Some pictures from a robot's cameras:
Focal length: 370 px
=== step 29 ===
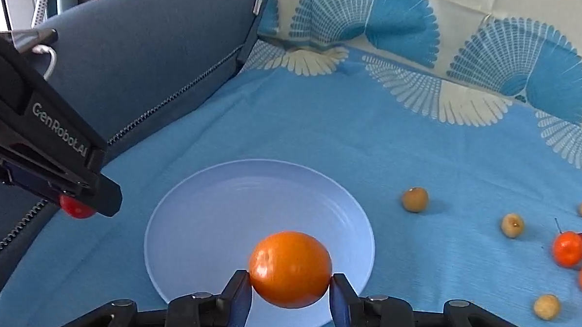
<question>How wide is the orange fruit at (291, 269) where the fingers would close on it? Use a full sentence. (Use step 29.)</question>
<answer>From the image, the width of the orange fruit at (291, 269) is estimated at 3.0 cm.</answer>
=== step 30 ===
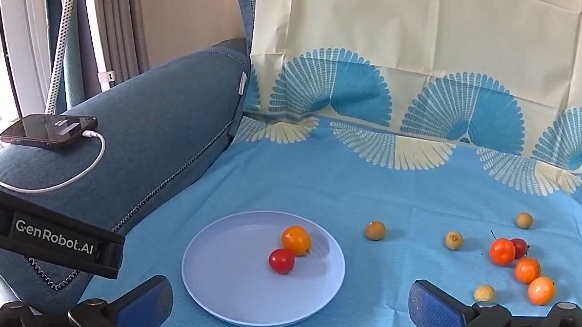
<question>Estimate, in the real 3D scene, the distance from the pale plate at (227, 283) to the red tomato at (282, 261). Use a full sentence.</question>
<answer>Measured point to point, the pale plate at (227, 283) and the red tomato at (282, 261) are 7.0 cm apart.</answer>
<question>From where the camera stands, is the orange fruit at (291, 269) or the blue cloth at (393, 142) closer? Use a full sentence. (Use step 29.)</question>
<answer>Of the blue cloth at (393, 142) and the orange fruit at (291, 269), the one nearer the lens is the orange fruit.</answer>
